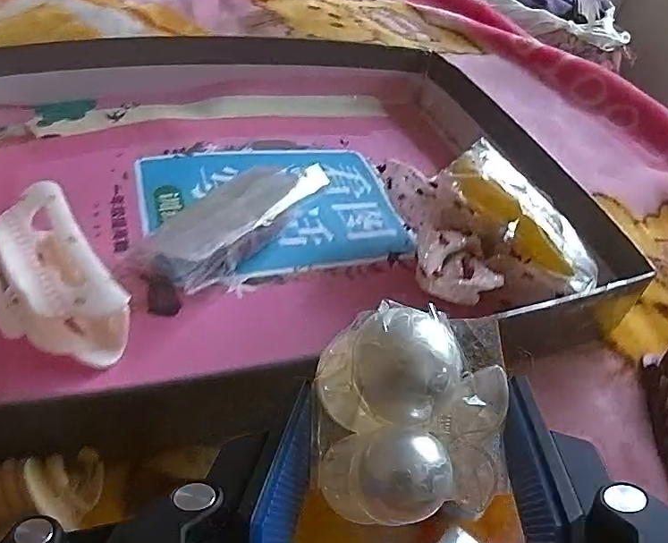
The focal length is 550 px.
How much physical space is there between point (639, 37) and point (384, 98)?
1605 mm

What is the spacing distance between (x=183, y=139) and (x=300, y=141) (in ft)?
0.211

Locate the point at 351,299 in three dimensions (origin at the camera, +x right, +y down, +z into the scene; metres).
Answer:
(0.007, 0.011, 0.221)

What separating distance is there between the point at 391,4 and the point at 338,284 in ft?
1.462

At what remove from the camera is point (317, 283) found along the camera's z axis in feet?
0.734

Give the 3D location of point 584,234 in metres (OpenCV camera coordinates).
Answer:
(0.124, -0.018, 0.255)

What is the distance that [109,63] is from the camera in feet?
0.927

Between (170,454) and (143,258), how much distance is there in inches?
3.33

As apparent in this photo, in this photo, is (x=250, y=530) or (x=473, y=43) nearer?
(x=250, y=530)

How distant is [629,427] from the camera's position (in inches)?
7.93

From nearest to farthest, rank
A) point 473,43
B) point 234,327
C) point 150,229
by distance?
point 234,327, point 150,229, point 473,43

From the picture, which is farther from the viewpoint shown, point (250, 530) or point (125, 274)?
point (125, 274)

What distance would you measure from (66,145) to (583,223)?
266mm

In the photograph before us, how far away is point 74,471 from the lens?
0.435 ft

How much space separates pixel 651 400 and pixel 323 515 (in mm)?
157

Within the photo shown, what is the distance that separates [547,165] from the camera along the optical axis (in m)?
0.277

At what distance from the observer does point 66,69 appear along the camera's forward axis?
27.3cm

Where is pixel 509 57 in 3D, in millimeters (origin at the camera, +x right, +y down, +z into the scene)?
(166, -208, 487)

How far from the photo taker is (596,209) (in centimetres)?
24.8

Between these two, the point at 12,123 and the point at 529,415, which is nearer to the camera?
the point at 529,415

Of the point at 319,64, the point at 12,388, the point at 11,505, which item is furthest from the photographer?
the point at 319,64

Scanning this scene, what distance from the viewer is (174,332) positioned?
0.630 feet

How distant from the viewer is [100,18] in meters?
0.379
